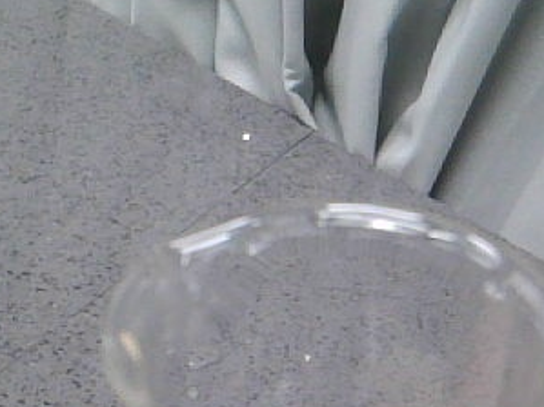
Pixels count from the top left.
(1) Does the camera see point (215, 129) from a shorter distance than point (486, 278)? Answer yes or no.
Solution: No.
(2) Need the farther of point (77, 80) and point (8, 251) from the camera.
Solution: Measured from the camera, the farther of point (77, 80) and point (8, 251) is point (77, 80).
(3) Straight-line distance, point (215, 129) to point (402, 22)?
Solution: A string stretched from point (215, 129) to point (402, 22) would measure 12.8 cm.
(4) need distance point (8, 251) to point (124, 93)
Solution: Measured point to point, point (8, 251) and point (124, 93) are 16.5 cm apart.
